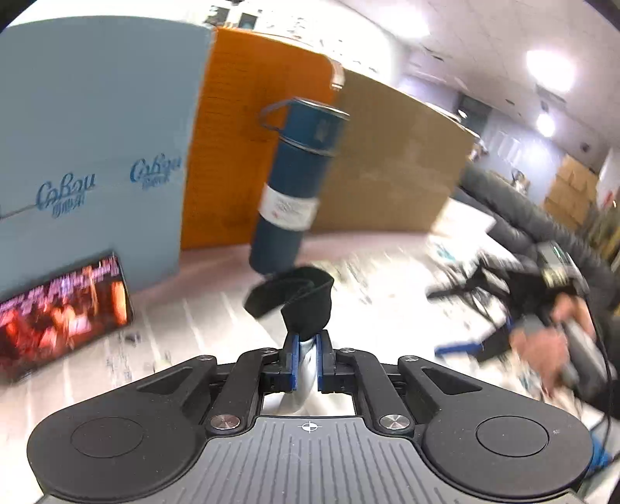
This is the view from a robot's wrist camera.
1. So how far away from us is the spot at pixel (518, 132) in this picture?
approx. 521.1 centimeters
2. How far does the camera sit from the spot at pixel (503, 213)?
approx. 149.9 centimeters
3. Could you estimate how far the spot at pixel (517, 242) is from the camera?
approx. 140.9 centimeters
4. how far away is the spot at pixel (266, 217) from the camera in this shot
approx. 30.7 centimeters
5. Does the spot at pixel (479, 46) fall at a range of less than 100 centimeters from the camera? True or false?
false
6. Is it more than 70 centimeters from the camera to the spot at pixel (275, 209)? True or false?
false
